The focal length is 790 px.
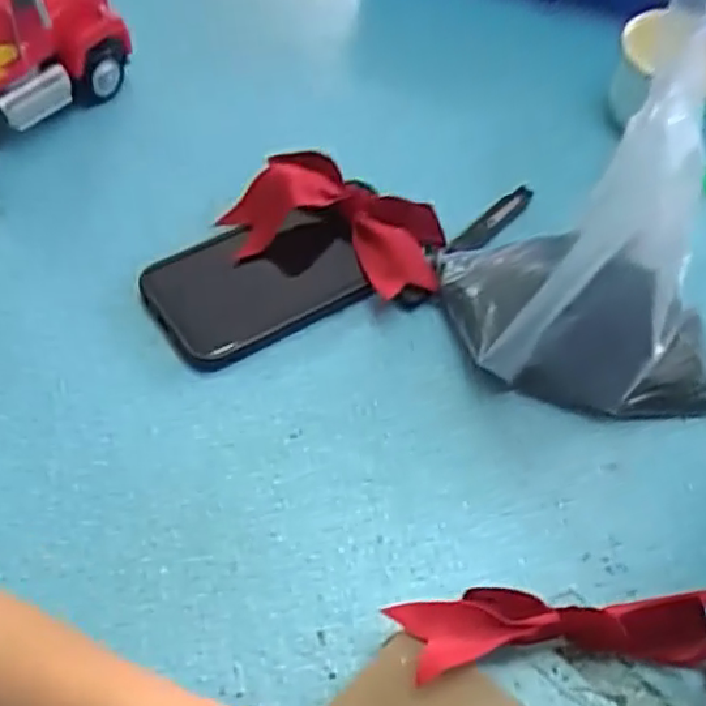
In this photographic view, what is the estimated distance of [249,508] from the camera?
39.7cm

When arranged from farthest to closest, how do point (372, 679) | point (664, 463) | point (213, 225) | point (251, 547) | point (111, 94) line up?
point (111, 94) → point (213, 225) → point (664, 463) → point (251, 547) → point (372, 679)

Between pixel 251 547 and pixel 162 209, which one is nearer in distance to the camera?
pixel 251 547

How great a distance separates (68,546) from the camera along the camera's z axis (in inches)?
14.75

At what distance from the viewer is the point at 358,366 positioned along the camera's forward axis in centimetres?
45.2

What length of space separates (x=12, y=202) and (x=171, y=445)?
8.04 inches

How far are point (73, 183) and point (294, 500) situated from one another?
0.854ft

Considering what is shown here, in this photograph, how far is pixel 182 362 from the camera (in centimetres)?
44.2

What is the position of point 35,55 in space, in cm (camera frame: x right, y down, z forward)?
(-18.9, -17.4, 50.5)

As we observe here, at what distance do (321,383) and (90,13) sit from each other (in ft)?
0.916

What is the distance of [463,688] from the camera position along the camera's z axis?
1.072 ft

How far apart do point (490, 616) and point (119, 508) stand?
0.624 ft

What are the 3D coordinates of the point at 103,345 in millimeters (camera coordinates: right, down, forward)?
(-141, -3, 455)

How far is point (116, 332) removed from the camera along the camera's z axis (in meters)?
0.458

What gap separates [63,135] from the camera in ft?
1.757

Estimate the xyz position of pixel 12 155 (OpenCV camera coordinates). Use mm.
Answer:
(-212, -119, 517)

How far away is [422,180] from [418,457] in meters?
0.332

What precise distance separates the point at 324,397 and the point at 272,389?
0.029 metres

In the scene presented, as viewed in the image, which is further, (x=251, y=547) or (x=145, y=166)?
(x=145, y=166)

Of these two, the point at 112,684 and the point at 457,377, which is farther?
the point at 457,377

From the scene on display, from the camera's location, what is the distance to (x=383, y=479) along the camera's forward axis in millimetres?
414

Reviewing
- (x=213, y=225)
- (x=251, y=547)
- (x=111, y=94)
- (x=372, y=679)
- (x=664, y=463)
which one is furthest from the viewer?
(x=111, y=94)

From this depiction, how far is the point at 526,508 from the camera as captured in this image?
1.345ft
